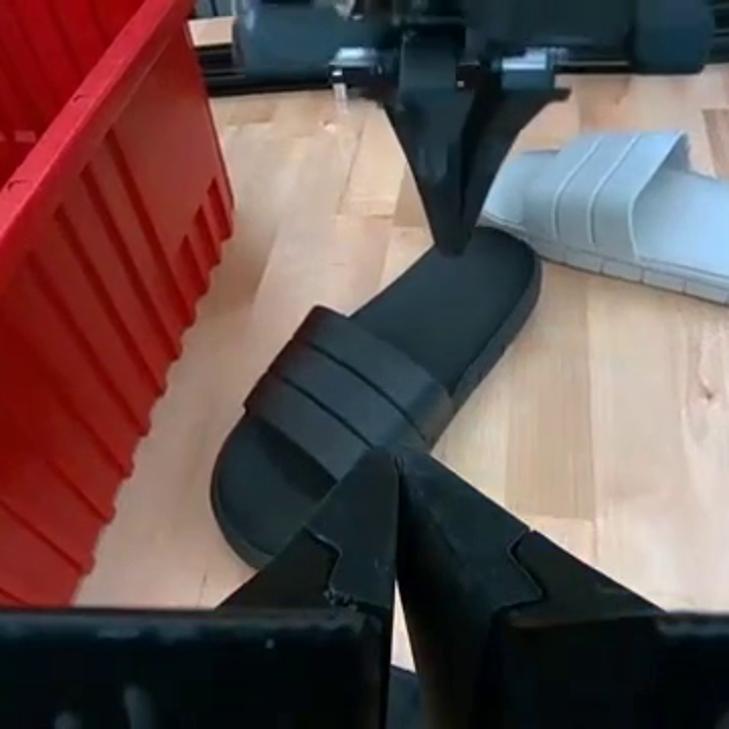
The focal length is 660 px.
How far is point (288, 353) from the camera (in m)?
0.382
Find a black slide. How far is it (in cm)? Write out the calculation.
Pixel: (365, 385)
Edges: (295, 335), (434, 440)
Apparent span = sqrt((434 - 295)^2 + (440 - 335)^2) = 174 px
Physical span: about 9.9 cm
Depth = focal length * physical span / apparent span = 660 * 9.9 / 174 = 37.6 cm
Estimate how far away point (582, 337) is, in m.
0.426
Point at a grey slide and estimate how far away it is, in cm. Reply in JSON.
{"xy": [608, 203], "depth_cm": 41.5}
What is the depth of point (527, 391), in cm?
40.8
